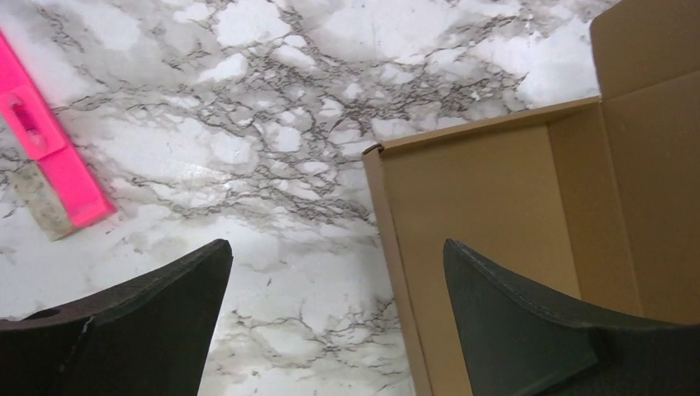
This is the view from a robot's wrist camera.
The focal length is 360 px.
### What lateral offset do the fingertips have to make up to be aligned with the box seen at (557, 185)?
right: 7.9 inches

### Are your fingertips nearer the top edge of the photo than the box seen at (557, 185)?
no

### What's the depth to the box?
13.1 inches

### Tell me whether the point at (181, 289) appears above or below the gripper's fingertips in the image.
below

